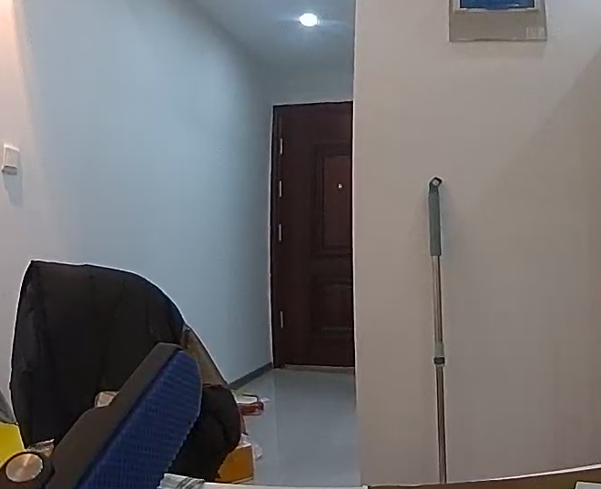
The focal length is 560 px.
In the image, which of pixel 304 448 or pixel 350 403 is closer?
pixel 304 448

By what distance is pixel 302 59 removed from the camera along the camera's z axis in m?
4.29

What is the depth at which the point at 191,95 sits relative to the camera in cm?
332.1

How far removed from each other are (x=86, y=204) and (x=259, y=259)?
218.9 cm

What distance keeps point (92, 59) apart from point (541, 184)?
1.98 m

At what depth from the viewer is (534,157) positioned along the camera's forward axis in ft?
5.23

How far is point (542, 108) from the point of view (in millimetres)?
1589

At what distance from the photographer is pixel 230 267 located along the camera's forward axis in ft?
12.85

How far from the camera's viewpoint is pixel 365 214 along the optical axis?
1750 millimetres

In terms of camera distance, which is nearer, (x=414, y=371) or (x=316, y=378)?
(x=414, y=371)

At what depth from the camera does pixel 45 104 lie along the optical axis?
207.6 cm

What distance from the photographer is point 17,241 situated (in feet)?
6.42

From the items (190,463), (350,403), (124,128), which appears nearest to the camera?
(190,463)

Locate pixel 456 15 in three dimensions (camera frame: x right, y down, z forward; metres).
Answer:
(0.493, -0.754, 1.676)

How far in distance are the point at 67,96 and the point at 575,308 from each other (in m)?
2.12

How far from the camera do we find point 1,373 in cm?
182.8

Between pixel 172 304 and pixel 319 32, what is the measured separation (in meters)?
2.76

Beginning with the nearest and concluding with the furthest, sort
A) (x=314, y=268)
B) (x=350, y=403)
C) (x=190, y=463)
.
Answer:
1. (x=190, y=463)
2. (x=350, y=403)
3. (x=314, y=268)

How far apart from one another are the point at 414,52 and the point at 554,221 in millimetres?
709

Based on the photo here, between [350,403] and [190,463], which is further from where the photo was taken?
[350,403]

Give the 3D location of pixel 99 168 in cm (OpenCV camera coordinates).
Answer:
(-94.9, -32.7, 248.2)

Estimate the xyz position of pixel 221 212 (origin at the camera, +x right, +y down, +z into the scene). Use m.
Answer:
(-0.543, -0.208, 3.815)

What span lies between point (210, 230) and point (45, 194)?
159.1 cm
